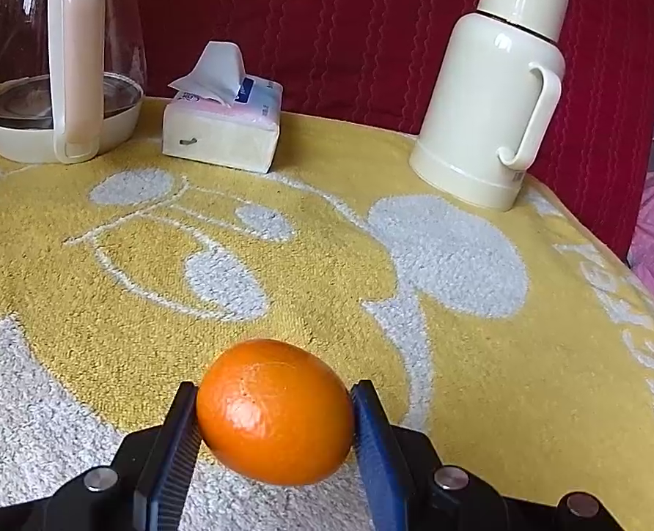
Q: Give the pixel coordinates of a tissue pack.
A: 223,117
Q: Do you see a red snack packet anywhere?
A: nope
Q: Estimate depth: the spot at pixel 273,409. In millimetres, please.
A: 99 millimetres
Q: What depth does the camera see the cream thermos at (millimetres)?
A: 375 millimetres
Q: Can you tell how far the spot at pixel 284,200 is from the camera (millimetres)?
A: 320 millimetres
